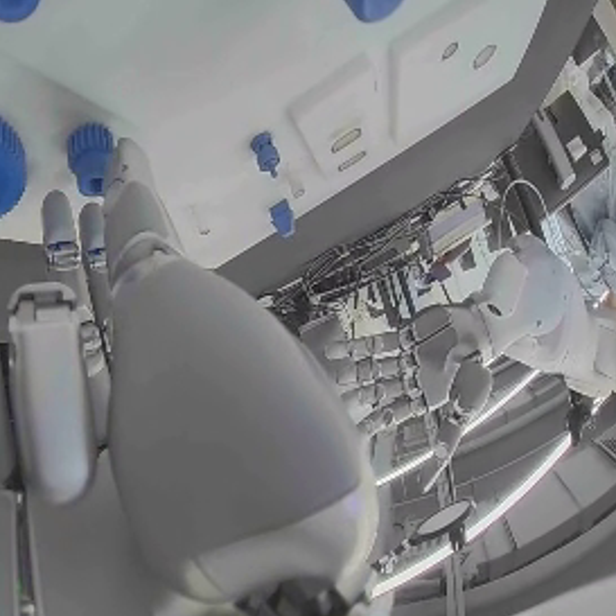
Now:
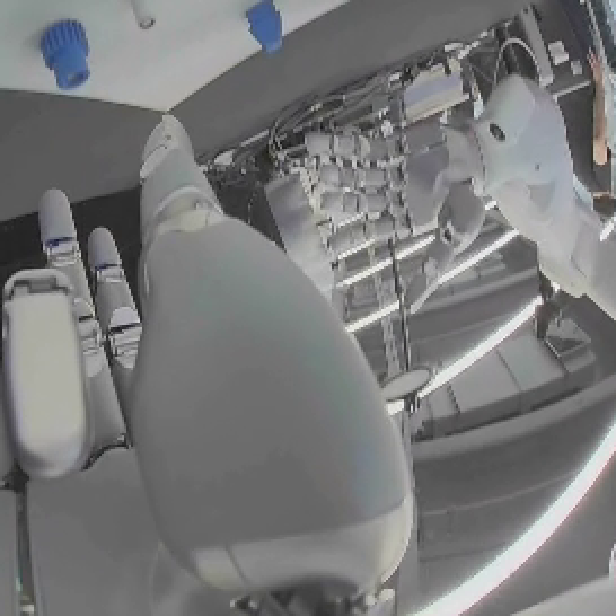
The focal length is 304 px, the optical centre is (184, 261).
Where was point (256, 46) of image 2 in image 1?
[276, 231]
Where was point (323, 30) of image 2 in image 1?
[333, 206]
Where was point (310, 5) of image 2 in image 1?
[314, 199]
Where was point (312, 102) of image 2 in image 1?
[340, 252]
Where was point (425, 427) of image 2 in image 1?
[480, 571]
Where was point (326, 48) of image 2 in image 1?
[340, 216]
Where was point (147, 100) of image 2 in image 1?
[200, 264]
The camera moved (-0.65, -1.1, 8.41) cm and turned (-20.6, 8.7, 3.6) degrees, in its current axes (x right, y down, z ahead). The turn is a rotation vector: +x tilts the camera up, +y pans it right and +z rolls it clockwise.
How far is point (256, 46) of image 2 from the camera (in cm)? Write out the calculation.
Match in image 1: (276, 231)
Lens distortion: too large to triangulate
Estimated depth ≈ 21.7 cm
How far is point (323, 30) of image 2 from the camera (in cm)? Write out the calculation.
Match in image 1: (333, 206)
Lens distortion: too large to triangulate
Estimated depth ≈ 22.9 cm
